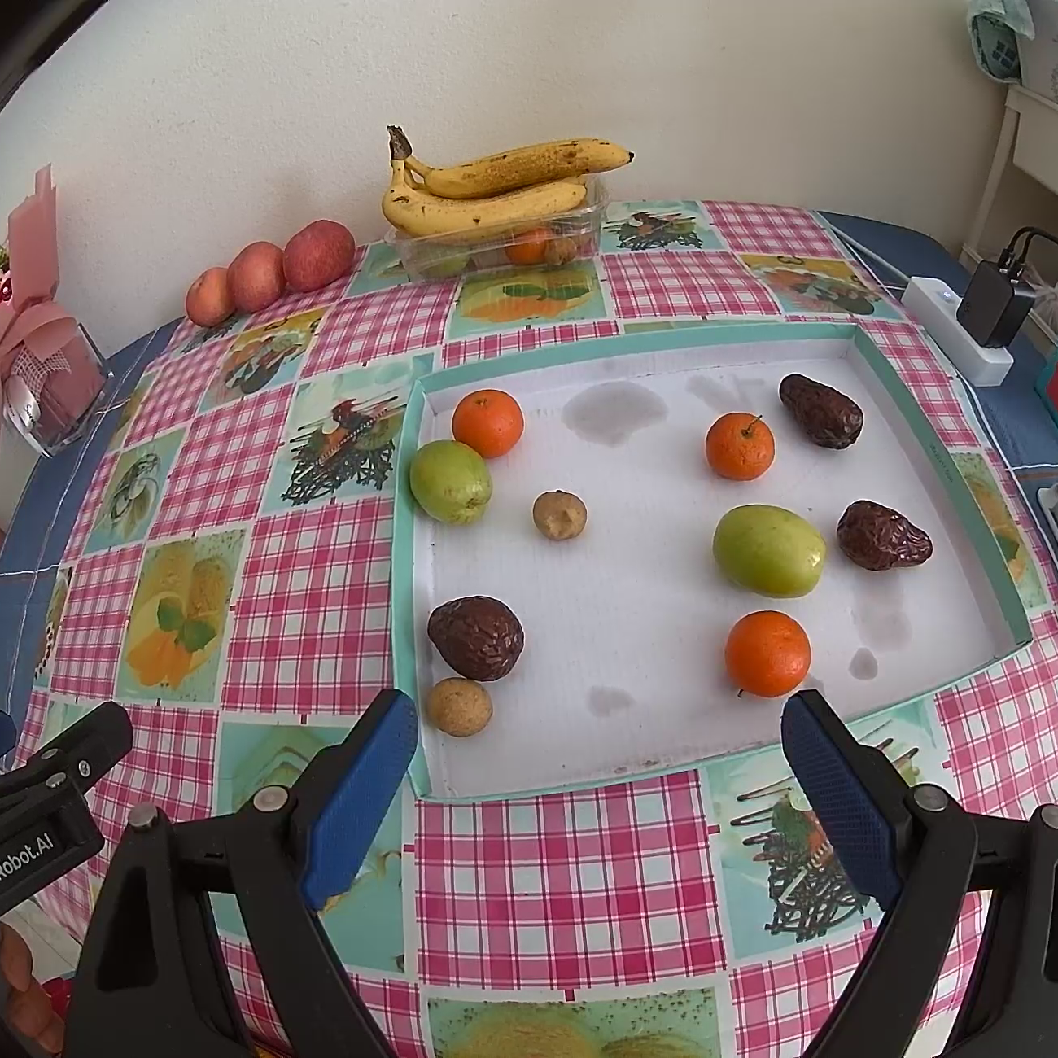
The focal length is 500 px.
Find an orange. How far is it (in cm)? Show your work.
Pixel: (767, 648)
Opposite edges: (767, 610), (767, 697)
Span in the image = 697 - 610 = 87 px
Real span ≈ 3.4 cm
Distance from the camera = focal length · real span / span in the image = 500 · 3.4 / 87 = 19.5 cm
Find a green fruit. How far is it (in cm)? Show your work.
Pixel: (767, 548)
Opposite edges: (755, 591), (782, 508)
Span in the image = √((782 - 755)² + (591 - 508)²) = 87 px
Real span ≈ 3.7 cm
Distance from the camera = focal length · real span / span in the image = 500 · 3.7 / 87 = 21.3 cm
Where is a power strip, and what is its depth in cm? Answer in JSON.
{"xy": [930, 299], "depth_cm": 30.9}
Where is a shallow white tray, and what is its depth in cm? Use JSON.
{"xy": [618, 688], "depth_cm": 20.6}
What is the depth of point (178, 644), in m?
0.224
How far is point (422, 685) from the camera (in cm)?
20.2
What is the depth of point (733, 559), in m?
0.205
